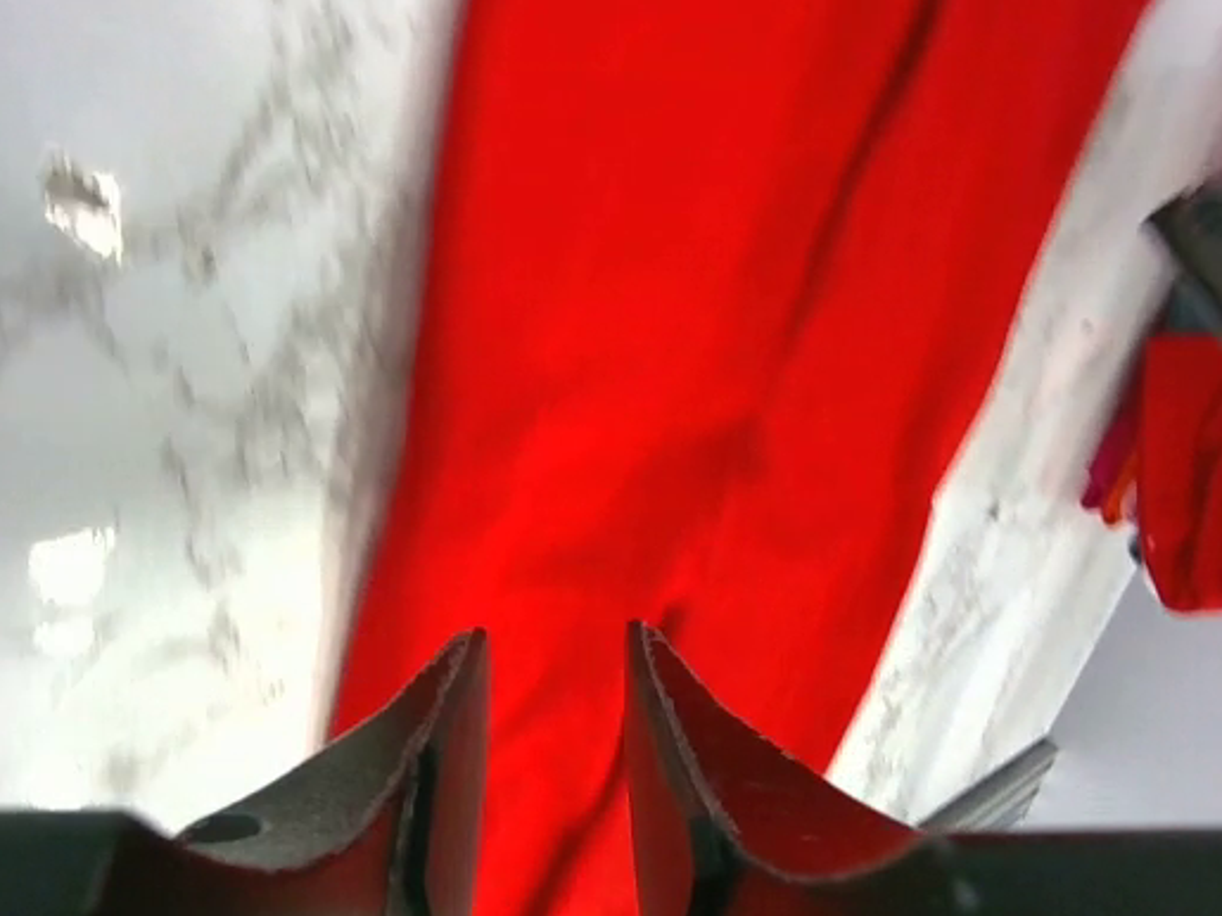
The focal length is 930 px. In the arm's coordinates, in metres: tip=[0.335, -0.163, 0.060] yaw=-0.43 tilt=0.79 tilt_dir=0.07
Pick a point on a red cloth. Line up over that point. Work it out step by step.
Red cloth: pixel (750, 188)
Spot straight below the gripper: (393, 536)
Gap right in the image ≈ 0.093 m
Gap up in the image ≈ 0.054 m
Image right, in the arm's axes = (cos(yaw), sin(yaw)) = (cos(-0.43), sin(-0.43)) = (0.909, -0.417)
Image up, in the arm's axes = (-sin(yaw), cos(yaw)) = (0.417, 0.909)
Move = gap right × image right + gap up × image up = 0.093 × (0.909, -0.417) + 0.054 × (0.417, 0.909) = (0.107, 0.010) m
New position = tip + move = (0.335, -0.163) + (0.107, 0.010) = (0.442, -0.153) m
Length of the move = √(0.107² + 0.010²) = 0.107 m
Lined up before moving (within 0.02 m)? 0.107 ≥ 0.02, so no
